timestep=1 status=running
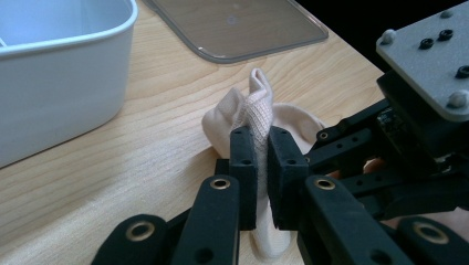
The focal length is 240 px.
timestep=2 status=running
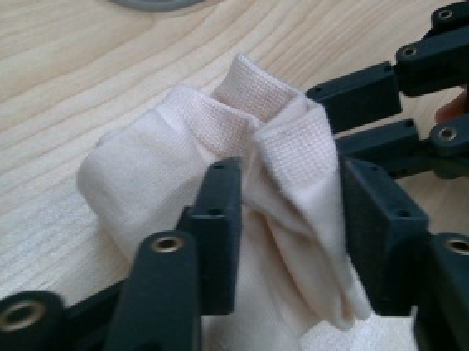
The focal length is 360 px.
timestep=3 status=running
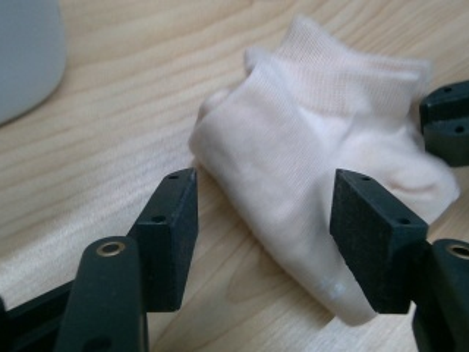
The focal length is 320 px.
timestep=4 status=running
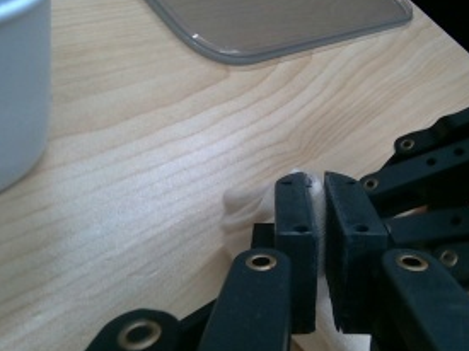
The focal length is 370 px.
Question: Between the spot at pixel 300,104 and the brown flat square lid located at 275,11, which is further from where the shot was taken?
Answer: The brown flat square lid located at 275,11

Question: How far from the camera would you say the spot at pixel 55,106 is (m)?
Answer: About 0.171 meters

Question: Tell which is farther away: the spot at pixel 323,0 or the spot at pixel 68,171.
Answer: The spot at pixel 323,0

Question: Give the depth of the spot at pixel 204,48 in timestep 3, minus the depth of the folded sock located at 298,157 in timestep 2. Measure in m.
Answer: 0.068 meters

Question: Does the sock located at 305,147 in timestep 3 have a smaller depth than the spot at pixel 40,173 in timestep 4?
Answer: Yes

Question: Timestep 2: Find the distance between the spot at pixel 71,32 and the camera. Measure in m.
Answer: About 0.165 meters

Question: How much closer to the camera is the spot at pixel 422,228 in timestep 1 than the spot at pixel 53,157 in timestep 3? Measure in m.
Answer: 0.062 meters

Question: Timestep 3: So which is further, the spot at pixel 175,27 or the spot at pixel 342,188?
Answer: The spot at pixel 175,27

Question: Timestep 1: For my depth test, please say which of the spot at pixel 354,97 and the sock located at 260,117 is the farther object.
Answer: The spot at pixel 354,97

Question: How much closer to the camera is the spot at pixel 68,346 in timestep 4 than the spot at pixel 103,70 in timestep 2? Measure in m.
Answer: 0.036 meters

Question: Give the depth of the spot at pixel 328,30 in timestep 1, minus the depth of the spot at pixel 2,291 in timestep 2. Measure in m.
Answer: 0.348 meters

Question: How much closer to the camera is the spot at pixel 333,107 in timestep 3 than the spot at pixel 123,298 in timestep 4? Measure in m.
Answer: 0.033 meters

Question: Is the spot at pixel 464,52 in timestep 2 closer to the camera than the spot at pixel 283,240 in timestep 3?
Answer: No

